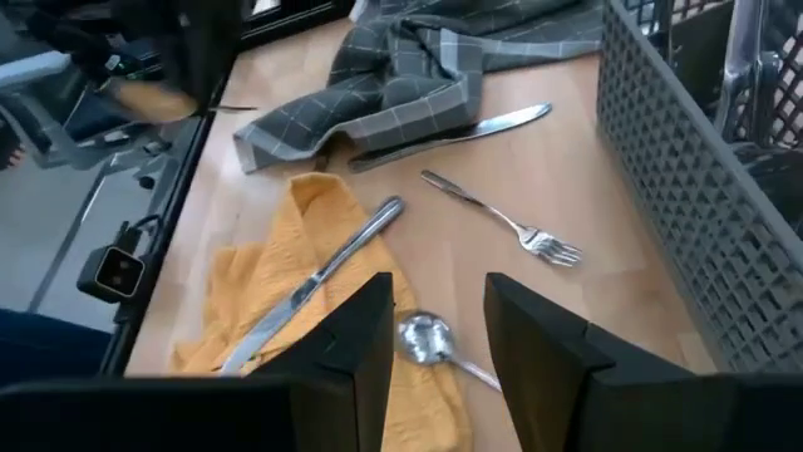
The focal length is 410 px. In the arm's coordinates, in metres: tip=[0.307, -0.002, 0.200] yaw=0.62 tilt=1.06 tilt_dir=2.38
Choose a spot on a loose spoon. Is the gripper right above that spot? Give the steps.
Loose spoon: at (429, 337)
Where the gripper would land: (516, 439)
Offset right in the picture ≈ -0.050 m
Offset up in the picture ≈ 0.069 m
Picture right, in the arm's axes = (cos(yaw), sin(yaw)) = (cos(0.62), sin(0.62)) = (0.814, 0.581)
Picture up, in the arm's axes = (-sin(yaw), cos(yaw)) = (-0.581, 0.814)
Move = offset right · picture right + offset up · picture up = -0.050 · (0.814, 0.581) + 0.069 · (-0.581, 0.814) = (-0.081, 0.027) m
Target = tip + move = (0.307, -0.002) + (-0.081, 0.027) = (0.226, 0.025) m
Length of the move = √((-0.081)² + 0.027²) = 0.085 m
Lined up (within 0.02 m)? 0.085 ≥ 0.02, so no
